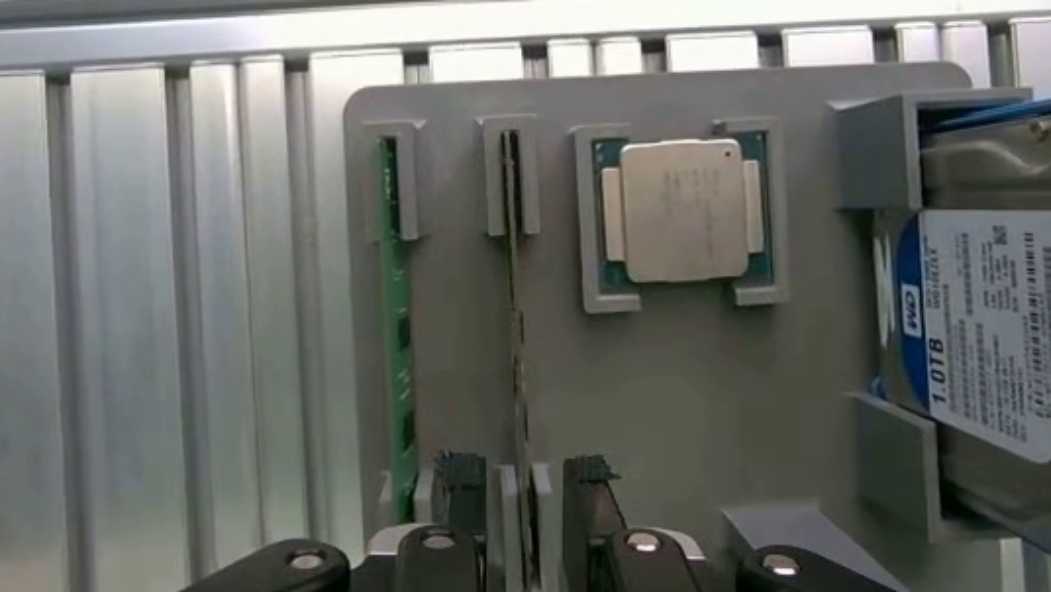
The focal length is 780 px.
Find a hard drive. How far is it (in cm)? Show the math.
Position in the image: (995, 279)
Opposite edges: (995, 110), (995, 520)
Apparent size = 520 - 110 = 410 px
Actual size: about 10.4 cm
Depth = focal length * actual size / apparent size = 780 * 10.4 / 410 = 19.8 cm
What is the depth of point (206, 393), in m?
0.254
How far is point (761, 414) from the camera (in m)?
0.249
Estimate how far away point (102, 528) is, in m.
0.251
